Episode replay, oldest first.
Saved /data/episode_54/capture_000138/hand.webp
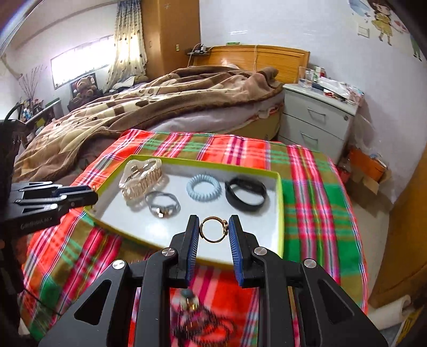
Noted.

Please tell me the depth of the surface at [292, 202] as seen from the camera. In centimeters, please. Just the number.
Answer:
23.9
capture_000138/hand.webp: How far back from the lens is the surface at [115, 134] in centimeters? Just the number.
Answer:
48.5
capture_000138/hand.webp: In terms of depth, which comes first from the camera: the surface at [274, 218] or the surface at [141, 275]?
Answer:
surface at [141, 275]
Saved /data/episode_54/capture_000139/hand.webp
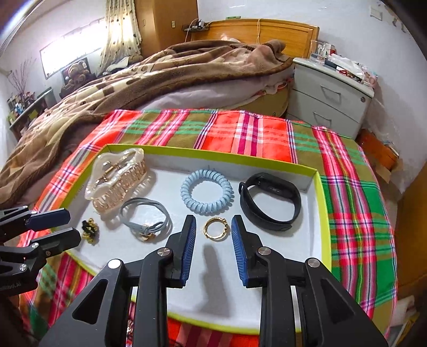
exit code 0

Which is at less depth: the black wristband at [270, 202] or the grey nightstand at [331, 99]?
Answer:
black wristband
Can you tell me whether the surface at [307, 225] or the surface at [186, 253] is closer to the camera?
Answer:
surface at [186, 253]
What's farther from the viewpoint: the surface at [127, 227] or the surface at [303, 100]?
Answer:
surface at [303, 100]
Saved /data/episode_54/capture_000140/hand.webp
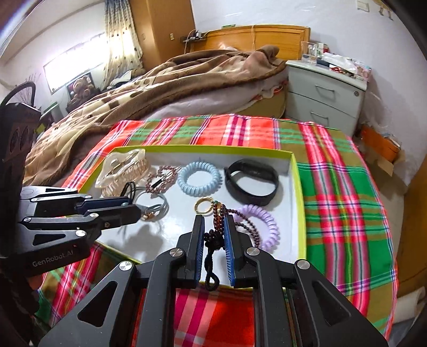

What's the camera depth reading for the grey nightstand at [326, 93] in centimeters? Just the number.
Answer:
52.9
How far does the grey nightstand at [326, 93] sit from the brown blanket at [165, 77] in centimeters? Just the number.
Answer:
90.6
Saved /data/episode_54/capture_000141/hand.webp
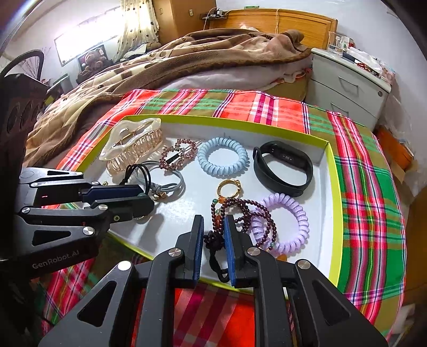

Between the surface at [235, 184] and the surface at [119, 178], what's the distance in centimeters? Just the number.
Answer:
13.3
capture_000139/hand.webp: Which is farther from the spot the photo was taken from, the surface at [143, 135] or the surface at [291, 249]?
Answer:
surface at [143, 135]
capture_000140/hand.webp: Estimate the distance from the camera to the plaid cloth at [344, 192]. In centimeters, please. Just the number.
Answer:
16.1
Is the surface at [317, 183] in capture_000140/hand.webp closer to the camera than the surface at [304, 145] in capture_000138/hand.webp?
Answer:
Yes
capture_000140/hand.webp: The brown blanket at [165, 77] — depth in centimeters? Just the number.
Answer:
86.6
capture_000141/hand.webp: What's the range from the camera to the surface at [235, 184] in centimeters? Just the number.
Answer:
15.8
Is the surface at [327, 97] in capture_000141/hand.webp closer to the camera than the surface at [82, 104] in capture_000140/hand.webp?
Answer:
Yes
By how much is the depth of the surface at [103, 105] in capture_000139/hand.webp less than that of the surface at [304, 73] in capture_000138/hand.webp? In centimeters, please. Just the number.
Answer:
22.4
